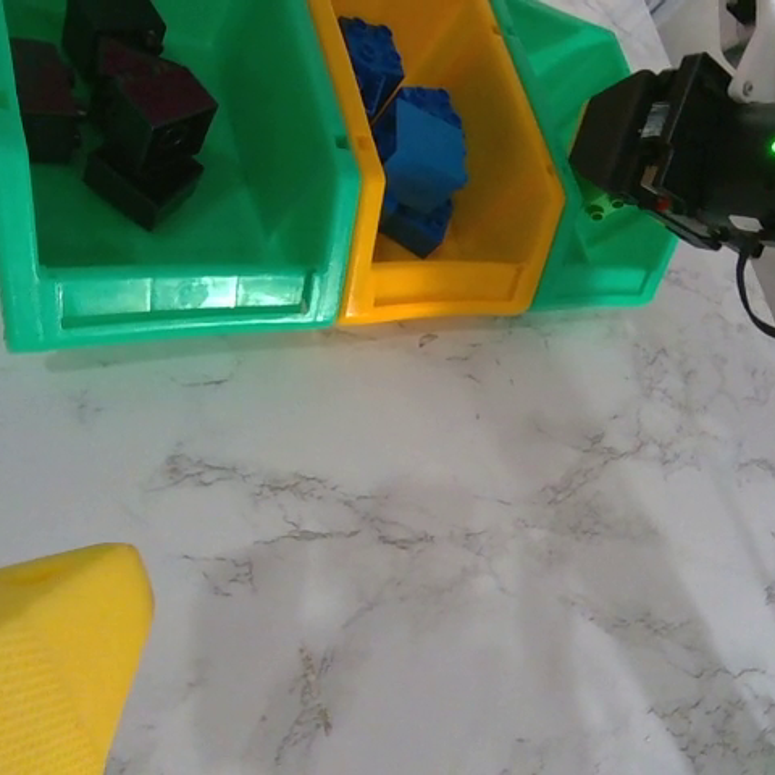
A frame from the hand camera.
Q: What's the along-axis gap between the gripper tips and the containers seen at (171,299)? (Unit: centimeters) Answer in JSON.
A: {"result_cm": 14.4}
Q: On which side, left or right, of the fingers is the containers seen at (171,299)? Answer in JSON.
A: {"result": "left"}
